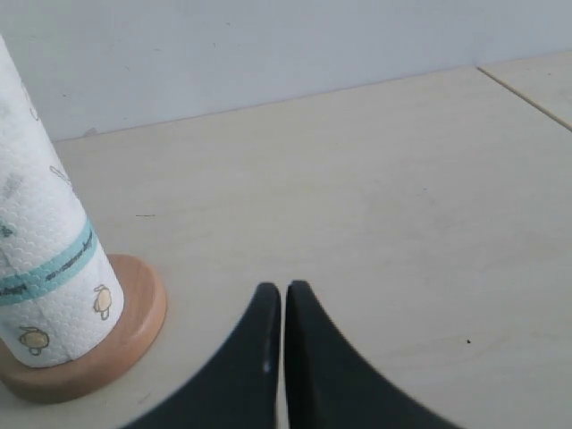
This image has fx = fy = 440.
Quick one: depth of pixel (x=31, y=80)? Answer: ~61 cm
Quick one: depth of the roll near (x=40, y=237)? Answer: ~25 cm
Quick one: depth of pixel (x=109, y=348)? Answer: ~31 cm
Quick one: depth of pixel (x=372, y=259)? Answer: ~37 cm
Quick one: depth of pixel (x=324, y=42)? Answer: ~64 cm
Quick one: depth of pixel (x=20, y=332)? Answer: ~27 cm
